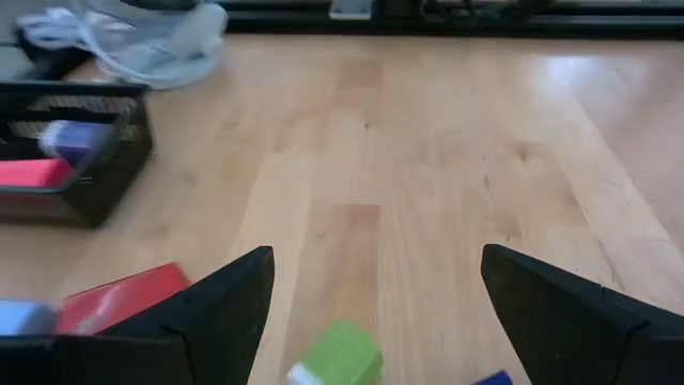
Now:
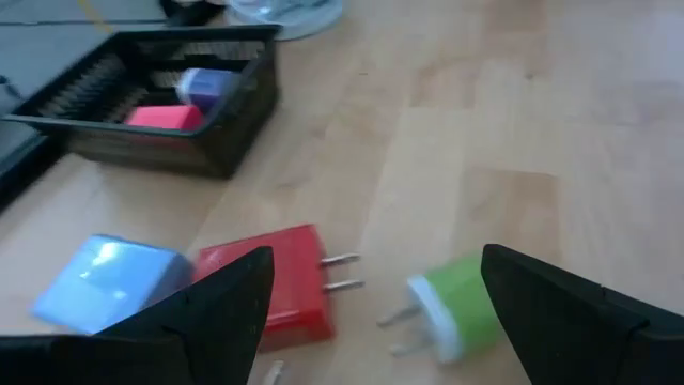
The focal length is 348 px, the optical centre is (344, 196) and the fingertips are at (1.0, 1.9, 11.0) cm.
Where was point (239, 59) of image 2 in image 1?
[110, 112]
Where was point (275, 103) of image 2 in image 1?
[148, 152]
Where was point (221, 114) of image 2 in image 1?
[91, 167]
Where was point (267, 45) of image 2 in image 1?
[137, 100]
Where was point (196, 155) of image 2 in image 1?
[63, 208]
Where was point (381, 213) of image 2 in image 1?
[242, 246]
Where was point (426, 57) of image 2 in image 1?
[288, 108]
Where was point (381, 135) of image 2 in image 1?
[246, 179]
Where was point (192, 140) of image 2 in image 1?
[61, 195]
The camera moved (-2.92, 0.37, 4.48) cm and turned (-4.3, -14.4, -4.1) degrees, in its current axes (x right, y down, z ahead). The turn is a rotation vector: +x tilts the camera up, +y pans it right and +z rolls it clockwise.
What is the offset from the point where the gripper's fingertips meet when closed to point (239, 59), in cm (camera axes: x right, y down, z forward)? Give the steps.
In image 1: (110, 112)
Lens distortion: small
With the camera's turn undone = (110, 112) rotated by (4.3, 14.4, 4.1) degrees = (224, 84)
Parallax in y = 84 − 59 = 25 px
Pixels from centre = 84 − 196 = -112 px
Depth = (focal length × move down − pixels from centre × move ahead) / parallax = (348 × 0.37 − (-112) × 4.48) / 25 = (128.76 − (-501.76)) / 25 = 630.52 / 25 = 25.2 cm
Right of the camera = (x − centre x) × depth / focal length = (239 − 344) × 25.2 / 348 = -7.6 cm
Down from the camera = (y − centre y) × depth / focal length = (59 − 196) × 25.2 / 348 = -9.9 cm
Offset = (right, down, depth) − fingertips = (-7.6, -9.9, 25.2) − (1.0, 1.9, 11.0) = (-8.6, -11.8, 14.2) cm
Between the fingers? no
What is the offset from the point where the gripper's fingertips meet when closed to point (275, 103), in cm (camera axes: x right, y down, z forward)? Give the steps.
In image 1: (148, 152)
Lens distortion: small, but the point shifts too little to triangulate reliably
Depth ≈ 25.6 cm
Right of the camera = (x − centre x) × depth / focal length = (275 − 344) × 25.6 / 348 = -5.1 cm
Down from the camera = (y − centre y) × depth / focal length = (103 − 196) × 25.6 / 348 = -6.8 cm
Offset = (right, down, depth) − fingertips = (-5.1, -6.8, 25.6) − (1.0, 1.9, 11.0) = (-6.1, -8.7, 14.6) cm
Between the fingers? no
